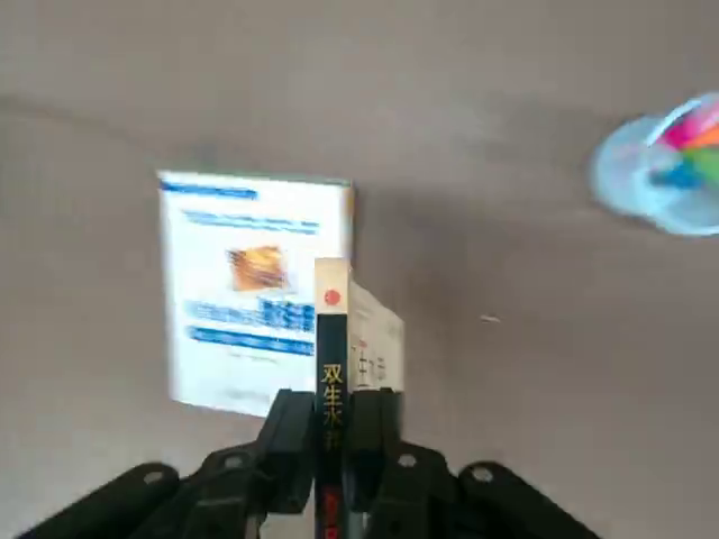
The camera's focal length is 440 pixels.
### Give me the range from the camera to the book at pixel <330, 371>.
134 millimetres.

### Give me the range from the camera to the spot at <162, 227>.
462 millimetres.

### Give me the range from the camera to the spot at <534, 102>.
374 millimetres.

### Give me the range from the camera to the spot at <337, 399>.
132 millimetres.

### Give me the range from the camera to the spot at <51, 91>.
443 millimetres.

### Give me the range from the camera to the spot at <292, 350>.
420 millimetres.

